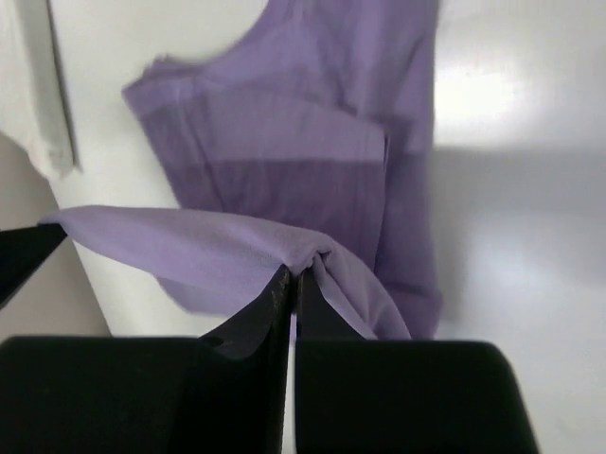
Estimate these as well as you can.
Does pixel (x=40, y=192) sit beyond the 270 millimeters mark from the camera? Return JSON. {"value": true}
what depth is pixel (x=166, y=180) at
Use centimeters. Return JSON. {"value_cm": 39.8}
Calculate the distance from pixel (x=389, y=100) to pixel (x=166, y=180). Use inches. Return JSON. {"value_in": 10.7}
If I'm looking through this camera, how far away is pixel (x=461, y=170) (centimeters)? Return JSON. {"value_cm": 21.0}
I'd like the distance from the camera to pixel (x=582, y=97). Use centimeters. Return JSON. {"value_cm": 16.6}
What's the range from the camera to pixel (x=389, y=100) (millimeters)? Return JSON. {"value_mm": 218}
